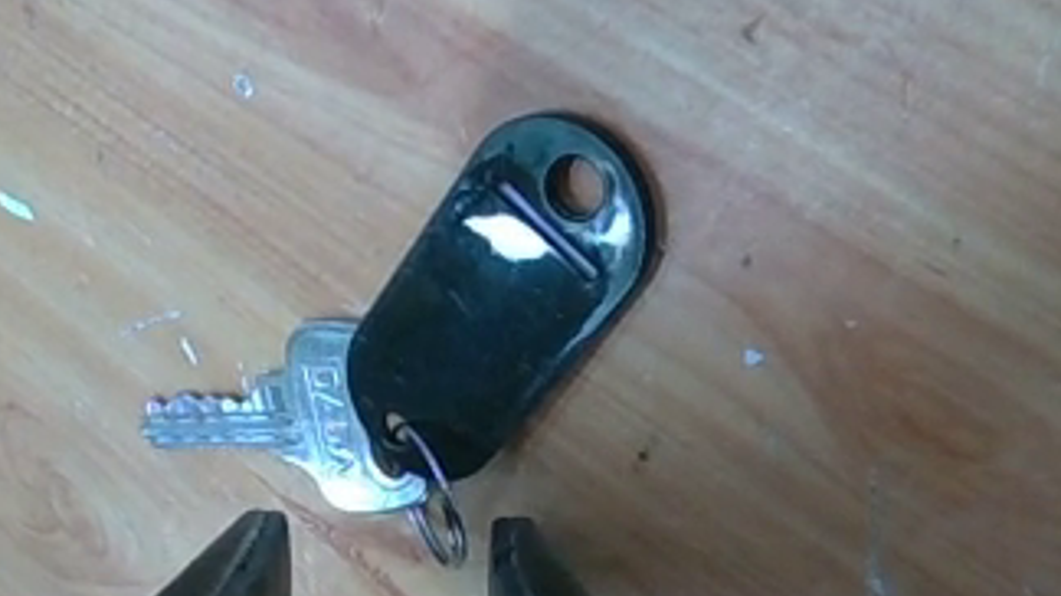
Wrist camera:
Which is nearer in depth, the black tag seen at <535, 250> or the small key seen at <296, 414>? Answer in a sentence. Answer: In the comparison between the black tag seen at <535, 250> and the small key seen at <296, 414>, the closer to the camera is the black tag.
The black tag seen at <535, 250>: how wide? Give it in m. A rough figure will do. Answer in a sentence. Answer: The real width of the black tag seen at <535, 250> is roughly 0.02 m.
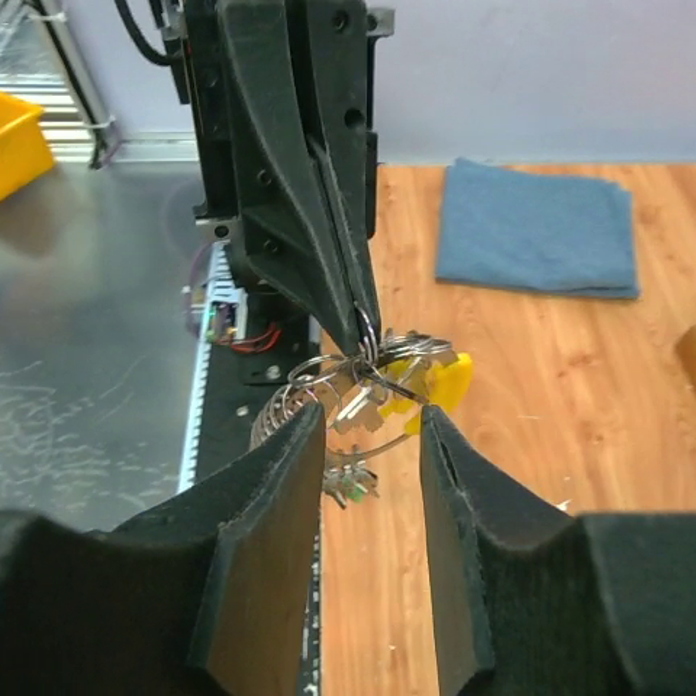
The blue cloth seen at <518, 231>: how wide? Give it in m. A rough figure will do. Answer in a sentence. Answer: The real width of the blue cloth seen at <518, 231> is roughly 0.24 m.
